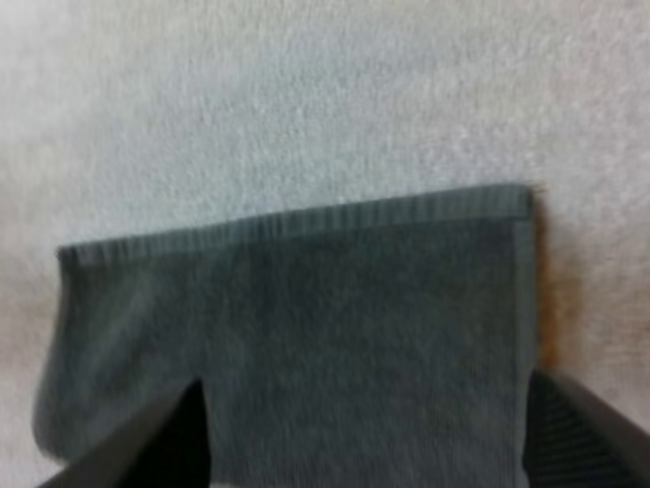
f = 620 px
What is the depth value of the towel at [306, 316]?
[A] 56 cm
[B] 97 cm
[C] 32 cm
C

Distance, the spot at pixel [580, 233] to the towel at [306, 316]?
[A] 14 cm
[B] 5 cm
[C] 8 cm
A

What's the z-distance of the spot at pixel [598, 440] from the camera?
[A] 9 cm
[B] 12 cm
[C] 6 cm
A

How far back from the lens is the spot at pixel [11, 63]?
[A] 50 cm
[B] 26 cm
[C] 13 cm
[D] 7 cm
A

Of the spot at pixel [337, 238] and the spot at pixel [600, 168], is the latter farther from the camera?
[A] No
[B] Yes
A

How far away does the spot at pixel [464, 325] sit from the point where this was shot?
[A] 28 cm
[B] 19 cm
A

